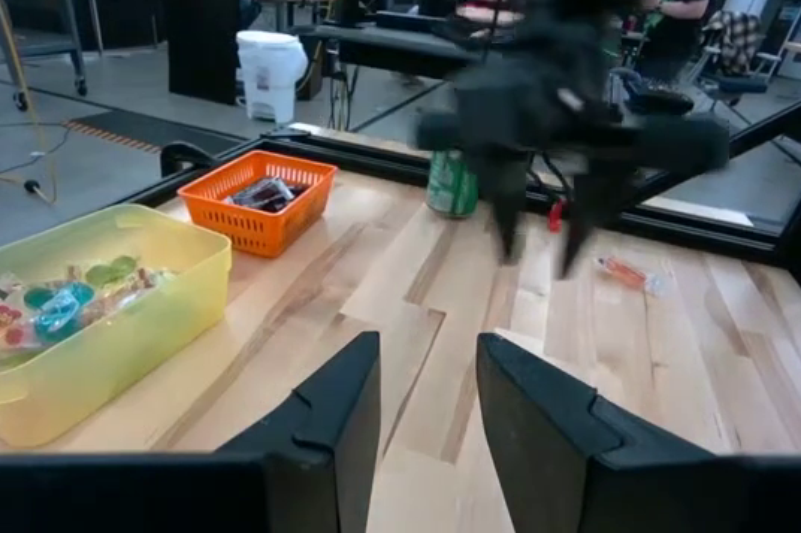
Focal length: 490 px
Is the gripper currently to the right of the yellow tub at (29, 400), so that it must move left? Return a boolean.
True

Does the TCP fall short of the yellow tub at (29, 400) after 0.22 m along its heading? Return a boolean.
False

